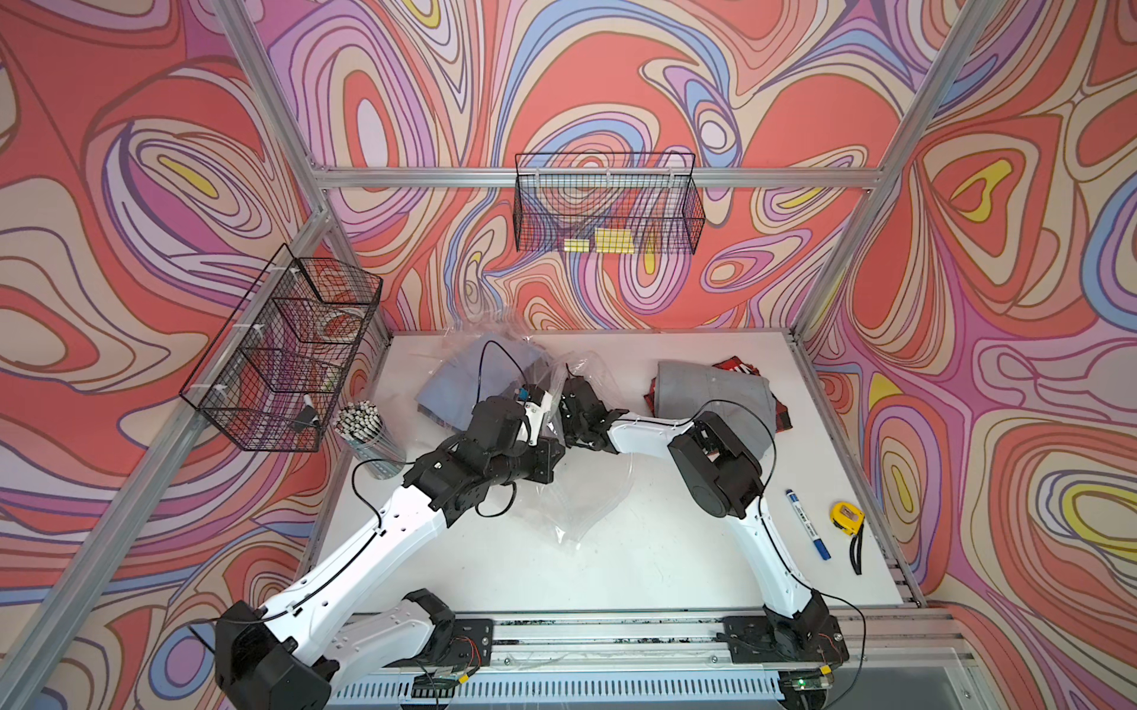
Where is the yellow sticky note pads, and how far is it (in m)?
(606, 242), 0.847 m
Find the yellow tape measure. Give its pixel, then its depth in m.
(844, 516), 0.869 m
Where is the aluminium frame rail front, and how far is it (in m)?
(898, 640), 0.769 m
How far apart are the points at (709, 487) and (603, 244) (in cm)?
49.8
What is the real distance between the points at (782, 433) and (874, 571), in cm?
31.5
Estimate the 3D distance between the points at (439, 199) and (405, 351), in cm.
45.8
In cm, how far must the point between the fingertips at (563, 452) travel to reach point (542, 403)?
11.5
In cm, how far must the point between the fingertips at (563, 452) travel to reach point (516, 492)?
12.2
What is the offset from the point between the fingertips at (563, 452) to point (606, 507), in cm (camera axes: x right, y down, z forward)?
8.0, 12.0, 7.6
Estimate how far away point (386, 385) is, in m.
1.142
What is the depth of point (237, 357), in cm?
67.5
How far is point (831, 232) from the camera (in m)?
1.044
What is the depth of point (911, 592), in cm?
82.2
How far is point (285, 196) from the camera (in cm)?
85.1
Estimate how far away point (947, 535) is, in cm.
77.1
